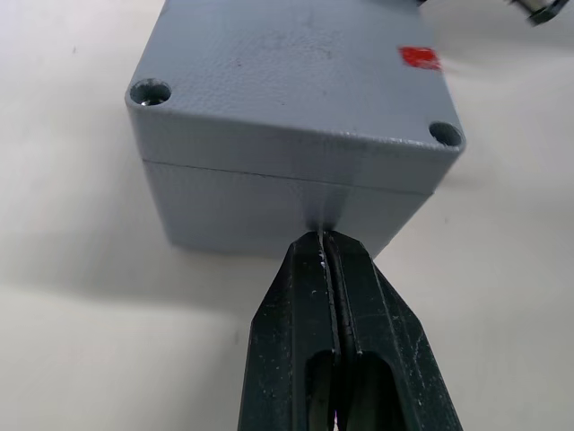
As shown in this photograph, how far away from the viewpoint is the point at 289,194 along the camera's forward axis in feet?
0.28

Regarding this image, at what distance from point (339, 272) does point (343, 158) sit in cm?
2.4

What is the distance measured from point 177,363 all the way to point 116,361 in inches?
0.65

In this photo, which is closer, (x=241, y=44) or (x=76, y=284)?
(x=241, y=44)

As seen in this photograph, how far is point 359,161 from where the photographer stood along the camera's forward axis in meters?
0.07

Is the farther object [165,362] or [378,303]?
[165,362]

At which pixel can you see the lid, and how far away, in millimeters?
(296,67), 78 millimeters

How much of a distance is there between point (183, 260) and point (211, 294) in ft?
0.05

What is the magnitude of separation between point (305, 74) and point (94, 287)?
0.283ft

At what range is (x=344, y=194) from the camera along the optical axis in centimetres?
8.3

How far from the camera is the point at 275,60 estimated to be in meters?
0.08

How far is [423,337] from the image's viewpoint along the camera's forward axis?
0.06m

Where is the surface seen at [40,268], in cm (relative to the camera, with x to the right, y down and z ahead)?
(-7.5, 1.6, 10.6)

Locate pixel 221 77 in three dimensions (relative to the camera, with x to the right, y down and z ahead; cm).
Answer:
(-1.3, -2.8, 7.2)

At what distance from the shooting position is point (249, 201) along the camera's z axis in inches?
3.43

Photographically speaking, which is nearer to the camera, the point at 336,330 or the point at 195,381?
the point at 336,330

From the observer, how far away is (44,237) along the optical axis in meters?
0.11

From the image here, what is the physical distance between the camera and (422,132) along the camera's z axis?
7.2 cm
